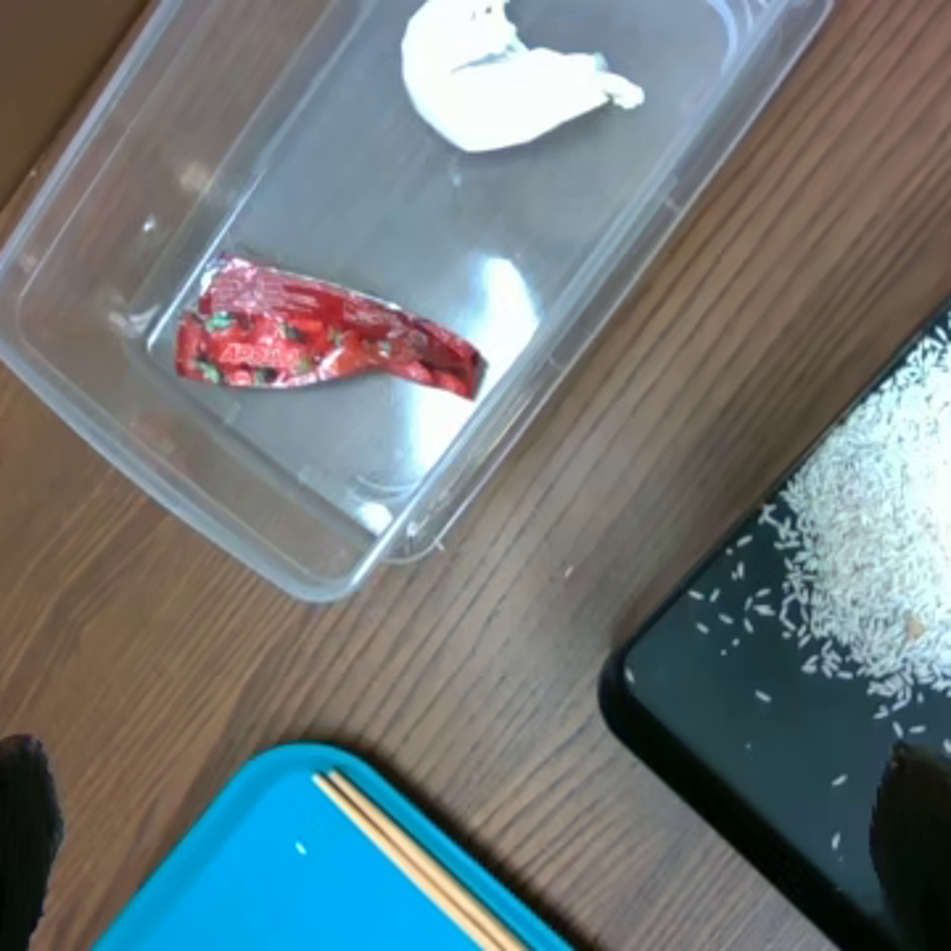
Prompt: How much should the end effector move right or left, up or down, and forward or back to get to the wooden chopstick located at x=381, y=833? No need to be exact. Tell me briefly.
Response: I'd say 1 inch to the left, 9 inches down and 8 inches forward.

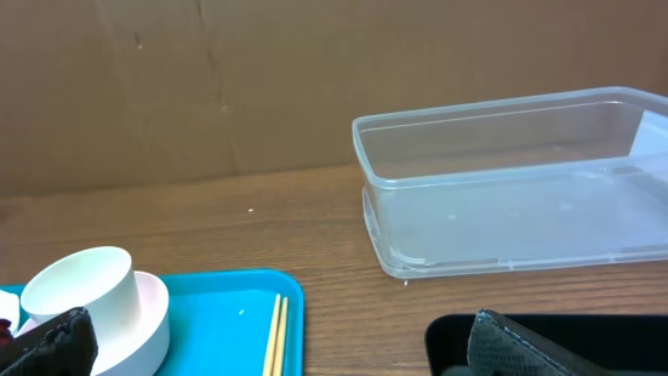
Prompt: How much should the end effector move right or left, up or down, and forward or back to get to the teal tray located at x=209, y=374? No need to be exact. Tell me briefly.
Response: I'd say 2 inches to the left, 7 inches down and 6 inches forward.

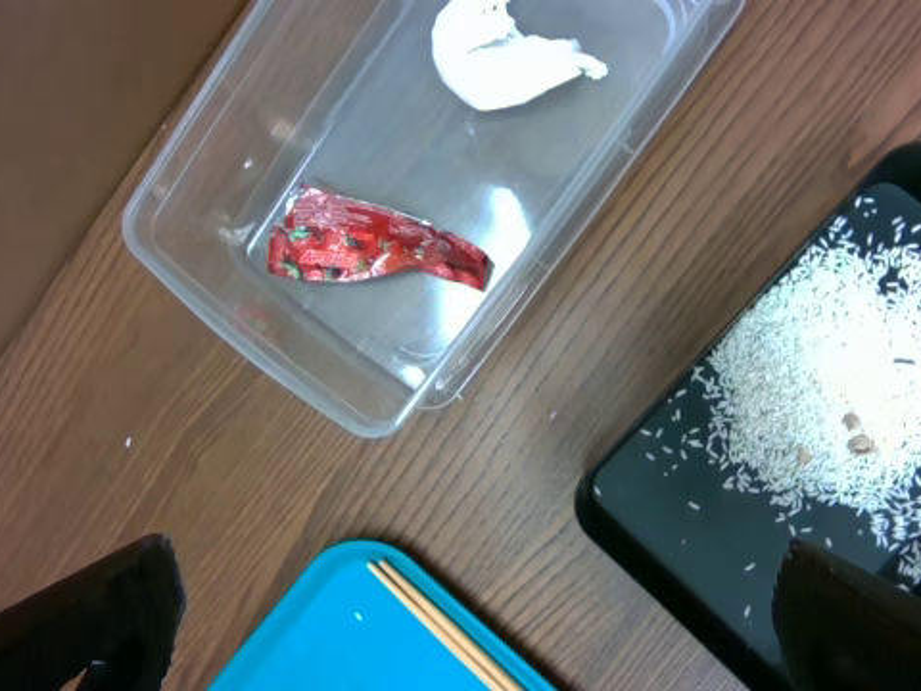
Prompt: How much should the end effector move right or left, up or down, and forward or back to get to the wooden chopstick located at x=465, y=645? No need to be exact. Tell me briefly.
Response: I'd say 0 inches to the left, 10 inches down and 8 inches forward.

